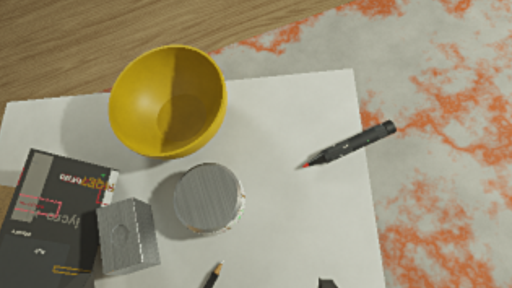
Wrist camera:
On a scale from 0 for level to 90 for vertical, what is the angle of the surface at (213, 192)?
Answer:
Approx. 0°
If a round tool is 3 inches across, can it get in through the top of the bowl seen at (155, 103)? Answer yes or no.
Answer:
Yes
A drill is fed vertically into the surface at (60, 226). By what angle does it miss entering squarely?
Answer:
Approx. 39°
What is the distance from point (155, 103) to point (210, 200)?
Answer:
Approx. 7 inches
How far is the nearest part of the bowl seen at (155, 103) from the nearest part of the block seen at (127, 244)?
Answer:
Approx. 2 inches
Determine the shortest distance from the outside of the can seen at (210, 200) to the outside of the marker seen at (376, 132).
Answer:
Approx. 3 inches
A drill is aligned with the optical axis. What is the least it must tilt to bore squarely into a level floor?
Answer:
Approx. 21°
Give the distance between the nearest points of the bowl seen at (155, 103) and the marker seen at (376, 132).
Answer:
Approx. 4 inches
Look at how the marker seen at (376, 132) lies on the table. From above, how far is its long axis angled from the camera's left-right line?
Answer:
Approx. 24°
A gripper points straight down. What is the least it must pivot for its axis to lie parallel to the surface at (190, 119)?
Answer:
Approx. 90°
